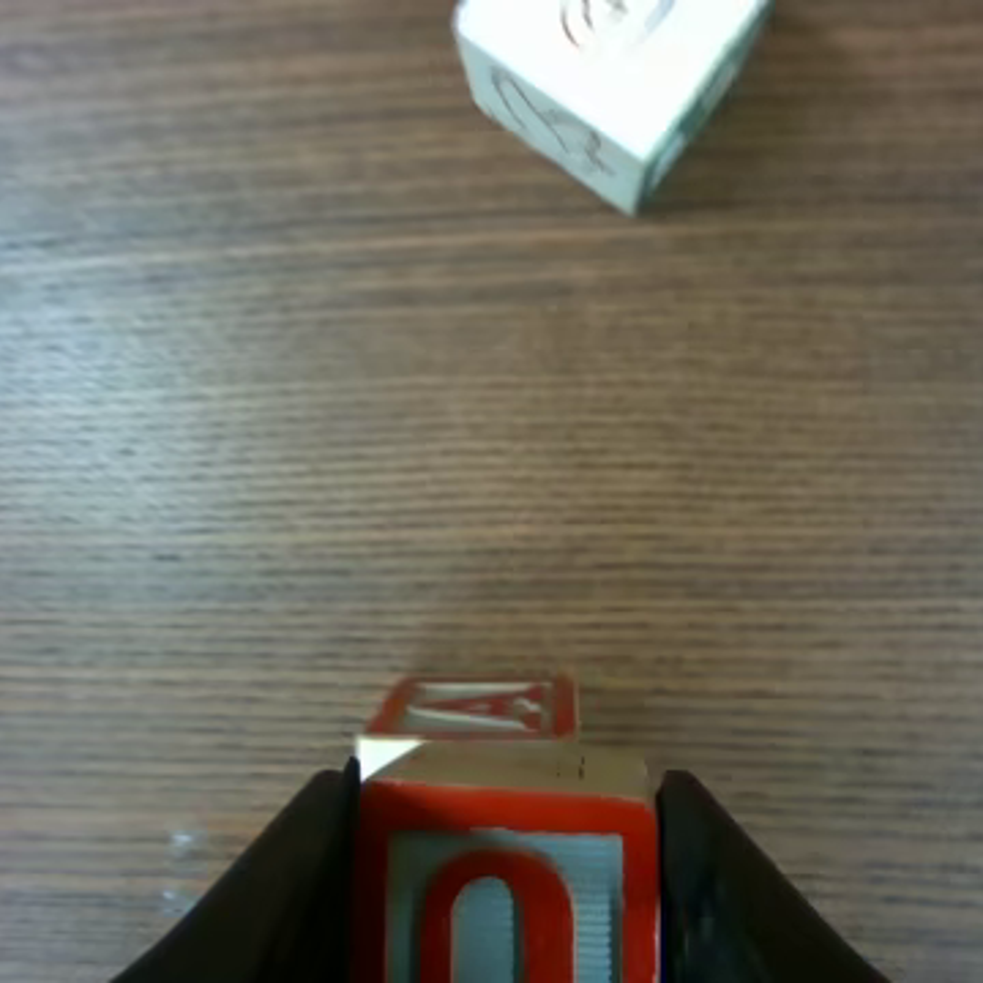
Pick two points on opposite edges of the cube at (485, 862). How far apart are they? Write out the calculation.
True span: about 2.8 cm
Opposite edges: (356, 862), (656, 862)
Apparent span = 656 - 356 = 300 px
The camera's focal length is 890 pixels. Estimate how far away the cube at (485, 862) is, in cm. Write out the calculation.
Depth = focal length * true span / apparent span = 890 * 2.8 / 300 = 8.3 cm
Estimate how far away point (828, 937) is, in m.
0.06
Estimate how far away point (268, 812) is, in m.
0.15
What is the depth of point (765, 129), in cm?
13.9
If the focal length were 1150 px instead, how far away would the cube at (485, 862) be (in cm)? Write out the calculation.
Depth = focal length * true span / apparent span = 1150 * 2.8 / 300 = 10.7 cm
